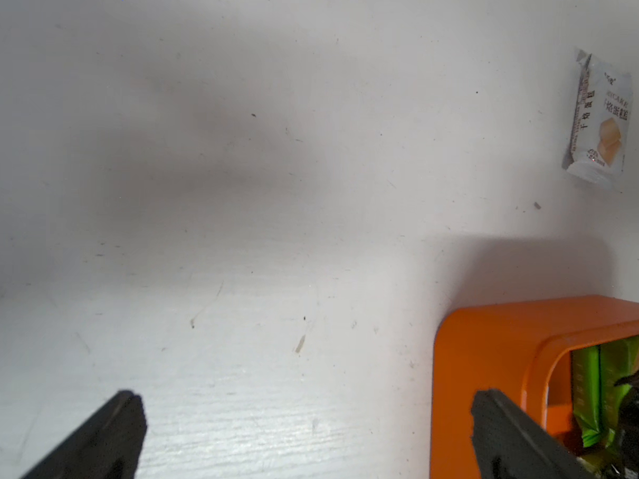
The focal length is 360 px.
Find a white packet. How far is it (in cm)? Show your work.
Location: (595, 155)
Edges: (594, 182), (606, 63)
Apparent span = sqrt((606 - 594)^2 + (182 - 63)^2) = 120 px
Actual span ≈ 8.2 cm
Depth = focal length * actual span / apparent span = 360 * 8.2 / 120 = 24.6 cm
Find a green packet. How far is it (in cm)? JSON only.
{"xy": [585, 360], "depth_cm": 23.5}
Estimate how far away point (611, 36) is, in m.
0.284
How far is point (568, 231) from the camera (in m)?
0.256
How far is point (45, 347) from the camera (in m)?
0.126
